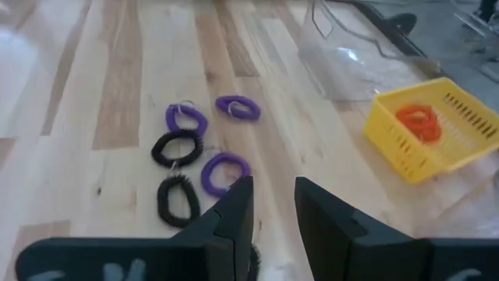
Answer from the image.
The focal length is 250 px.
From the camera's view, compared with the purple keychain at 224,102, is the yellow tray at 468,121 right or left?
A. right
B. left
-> A
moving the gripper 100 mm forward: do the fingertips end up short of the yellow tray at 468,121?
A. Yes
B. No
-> A
